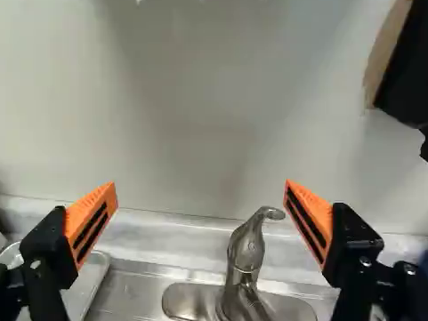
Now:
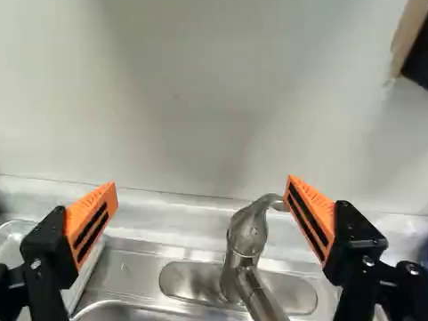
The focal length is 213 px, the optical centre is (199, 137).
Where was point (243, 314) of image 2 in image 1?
out of view
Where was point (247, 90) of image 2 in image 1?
[243, 119]
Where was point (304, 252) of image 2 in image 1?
[303, 271]
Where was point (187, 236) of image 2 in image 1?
[189, 256]
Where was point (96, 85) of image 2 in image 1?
[112, 115]
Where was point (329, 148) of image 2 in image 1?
[319, 170]
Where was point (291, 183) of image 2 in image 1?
moved
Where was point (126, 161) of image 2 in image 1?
[134, 182]
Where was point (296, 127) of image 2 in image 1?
[288, 151]
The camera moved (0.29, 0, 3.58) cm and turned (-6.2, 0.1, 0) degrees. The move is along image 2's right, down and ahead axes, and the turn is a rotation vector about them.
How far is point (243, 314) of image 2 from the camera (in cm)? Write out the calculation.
In image 1: out of view, so can't triangulate
Estimated depth ≈ 33.0 cm
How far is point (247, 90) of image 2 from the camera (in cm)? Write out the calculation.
In image 1: (243, 119)
Lens distortion: small
With the camera's turn undone = (243, 119) rotated by (6.2, -0.1, 0) degrees = (243, 95)
Parallax in y = 95 - 90 = 5 px, too small to triangulate
Estimated depth ≈ 25.9 cm
